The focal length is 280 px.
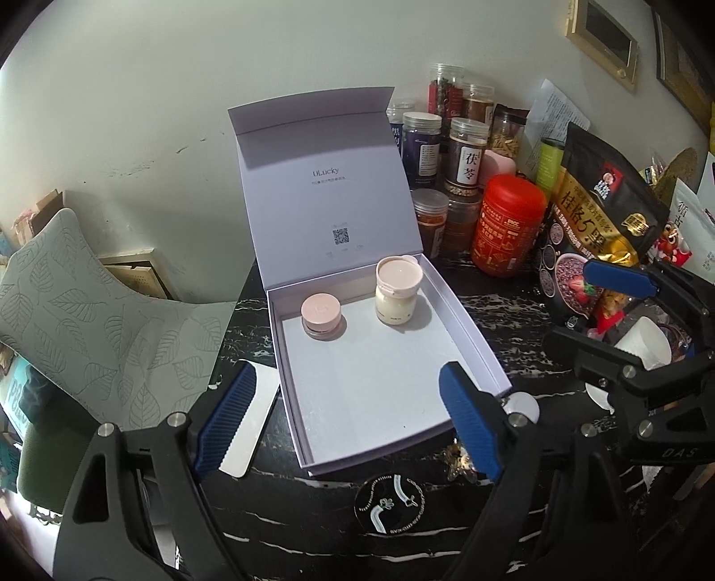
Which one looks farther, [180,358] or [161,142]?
[180,358]

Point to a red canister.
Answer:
[510,223]

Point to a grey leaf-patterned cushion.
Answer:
(89, 321)

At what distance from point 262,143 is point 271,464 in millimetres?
401

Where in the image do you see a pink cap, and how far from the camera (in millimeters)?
(397, 294), 321 millimeters

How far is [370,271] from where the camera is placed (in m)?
0.37

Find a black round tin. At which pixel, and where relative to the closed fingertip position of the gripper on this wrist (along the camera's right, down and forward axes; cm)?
(388, 502), offset (3.6, 16.2, 6.2)

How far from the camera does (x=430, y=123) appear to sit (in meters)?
0.33

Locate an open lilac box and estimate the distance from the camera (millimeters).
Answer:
(464, 330), 313 millimeters

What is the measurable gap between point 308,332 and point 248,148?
0.27 metres

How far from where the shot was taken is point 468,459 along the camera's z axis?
0.21 m

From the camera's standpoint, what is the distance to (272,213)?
13.29 inches

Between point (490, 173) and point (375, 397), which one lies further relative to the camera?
point (490, 173)

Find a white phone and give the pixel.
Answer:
(250, 419)

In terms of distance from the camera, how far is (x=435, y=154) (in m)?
0.37

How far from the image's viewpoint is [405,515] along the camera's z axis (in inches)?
7.11

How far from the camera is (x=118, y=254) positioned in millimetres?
700

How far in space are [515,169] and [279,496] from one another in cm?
58.9

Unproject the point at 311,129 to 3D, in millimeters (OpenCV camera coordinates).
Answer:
(-52, -220, 339)

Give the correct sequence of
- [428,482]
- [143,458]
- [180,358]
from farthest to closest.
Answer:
[180,358] → [428,482] → [143,458]

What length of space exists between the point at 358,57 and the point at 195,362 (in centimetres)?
79.4

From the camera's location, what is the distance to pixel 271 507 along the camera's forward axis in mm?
210

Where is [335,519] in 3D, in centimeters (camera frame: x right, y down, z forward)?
(-1.3, 23.6, 20.3)
